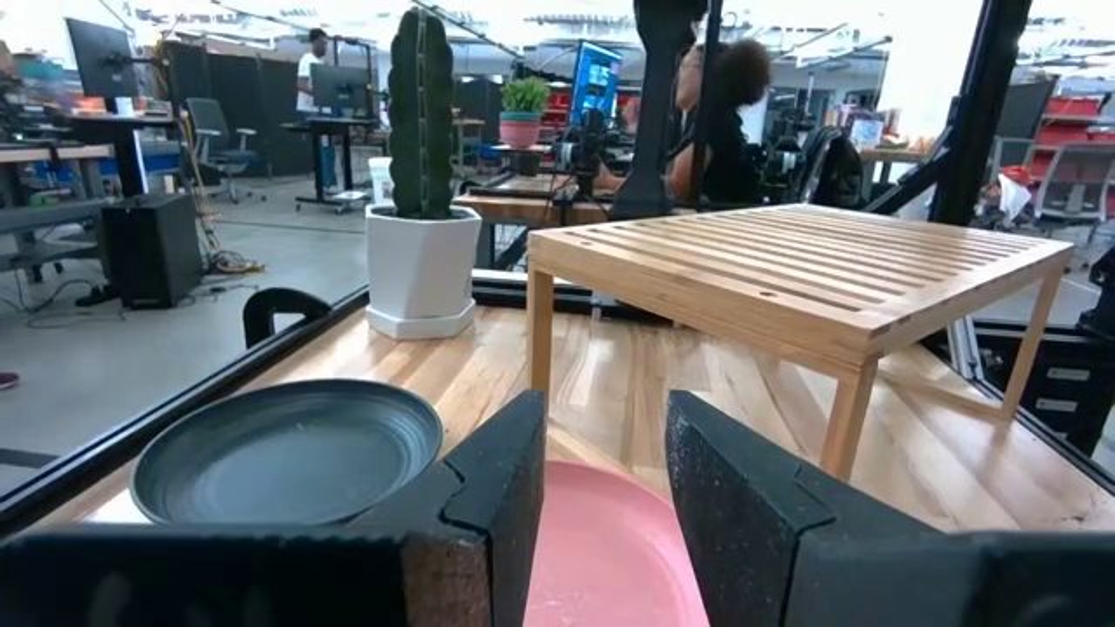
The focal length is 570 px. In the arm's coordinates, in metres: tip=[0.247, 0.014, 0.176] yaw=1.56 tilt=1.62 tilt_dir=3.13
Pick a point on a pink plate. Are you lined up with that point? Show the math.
Pink plate: at (600, 540)
Where the gripper would land if lowered vertically: below the picture
Error right in the picture ≈ 0.021 m
Error up in the picture ≈ 0.198 m
Picture right, in the arm's axes = (cos(yaw), sin(yaw)) = (cos(1.56), sin(1.56)) = (0.011, 1.000)
Picture up, in the arm's axes = (-sin(yaw), cos(yaw)) = (-1.000, 0.011)
Move = error right * picture right + error up * picture up = 0.021 * (0.011, 1.000) + 0.198 * (-1.000, 0.011) = (-0.198, 0.023) m
Target = tip + move = (0.247, 0.014) + (-0.198, 0.023) = (0.049, 0.037) m
Distance to move = sqrt((-0.198)^2 + 0.023^2) = 0.199 m
Lined up (within 0.02 m)? 0.199 >= 0.02, so no
